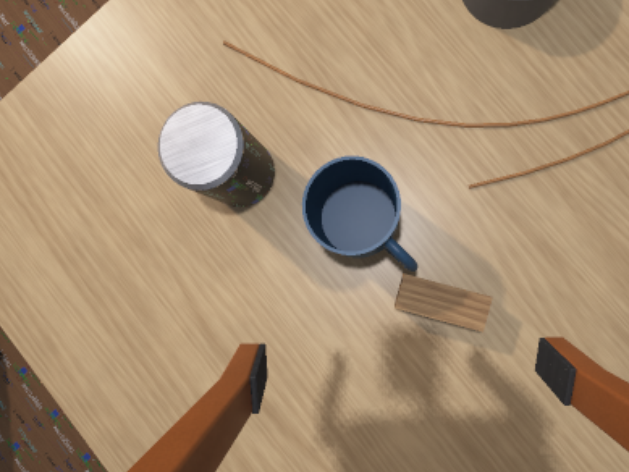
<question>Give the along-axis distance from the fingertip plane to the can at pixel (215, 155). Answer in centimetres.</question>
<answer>23.7 cm</answer>
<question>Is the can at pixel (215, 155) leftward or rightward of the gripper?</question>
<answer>Left</answer>
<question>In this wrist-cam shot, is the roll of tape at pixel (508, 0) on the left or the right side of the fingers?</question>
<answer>Right</answer>
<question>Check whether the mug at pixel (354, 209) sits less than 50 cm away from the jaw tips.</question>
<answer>Yep</answer>
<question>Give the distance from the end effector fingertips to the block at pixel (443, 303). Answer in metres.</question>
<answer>0.274 m</answer>
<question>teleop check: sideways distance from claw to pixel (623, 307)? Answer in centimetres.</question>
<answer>26.3 cm right</answer>
